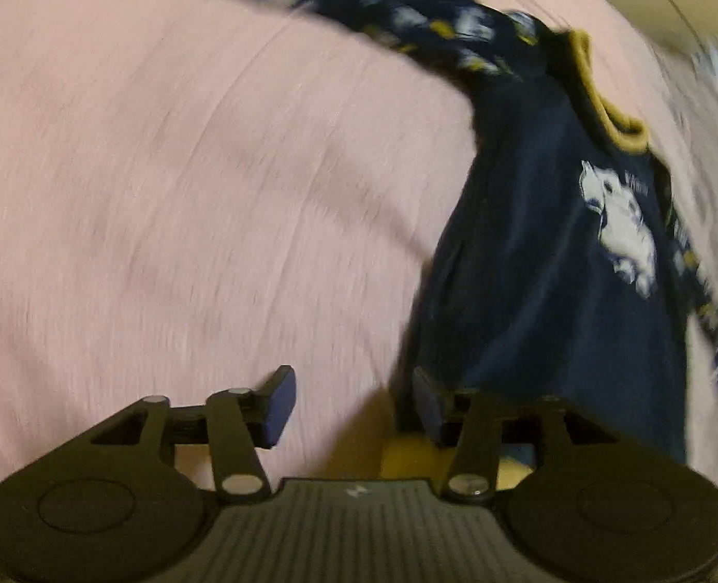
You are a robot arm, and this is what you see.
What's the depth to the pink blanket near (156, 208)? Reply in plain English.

The pink blanket near (156, 208) appears at a camera distance of 19.1 cm.

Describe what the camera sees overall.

A dark blue long-sleeved top with yellow trim and a white animal print lies on a pale pink cloth surface. Its sleeves have a pattern in white and yellow. The black gripper is visible along the bottom of the view.

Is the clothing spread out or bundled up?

It is spread out flat.

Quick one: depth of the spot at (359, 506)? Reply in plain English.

The photo places the spot at (359, 506) at a depth of 5.9 cm.

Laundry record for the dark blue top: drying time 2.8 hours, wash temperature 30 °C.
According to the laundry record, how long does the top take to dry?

2.8 hours

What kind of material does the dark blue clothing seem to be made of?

Soft fabric, like cotton

